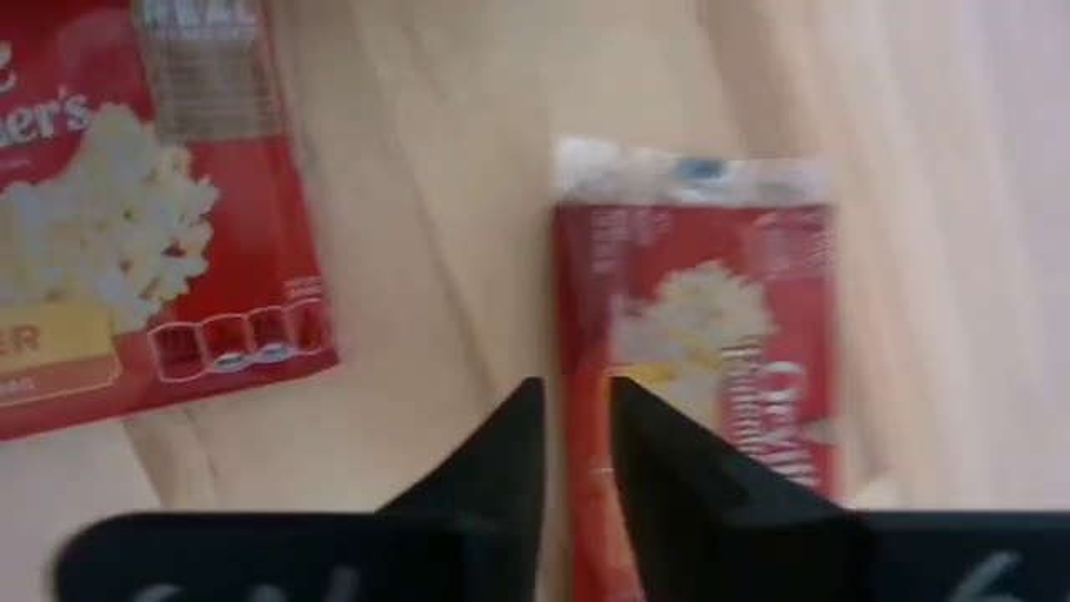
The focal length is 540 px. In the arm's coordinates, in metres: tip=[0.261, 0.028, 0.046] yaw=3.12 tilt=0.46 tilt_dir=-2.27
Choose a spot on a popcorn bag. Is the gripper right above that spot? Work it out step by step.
Popcorn bag: pixel (164, 310)
Spot straight below the gripper: (505, 362)
Offset right in the picture ≈ -0.090 m
Offset up in the picture ≈ 0.017 m
Picture right, in the arm's axes = (cos(yaw), sin(yaw)) = (cos(3.12), sin(3.12)) = (-1.000, 0.022)
Picture up, in the arm's axes = (-sin(yaw), cos(yaw)) = (-0.022, -1.000)
Move = offset right * picture right + offset up * picture up = -0.090 * (-1.000, 0.022) + 0.017 * (-0.022, -1.000) = (0.090, -0.019) m
Target = tip + move = (0.261, 0.028) + (0.090, -0.019) = (0.351, 0.009) m
Distance to move = sqrt(0.090^2 + (-0.019)^2) = 0.092 m
Lined up (within 0.02 m)? 0.092 >= 0.02, so no
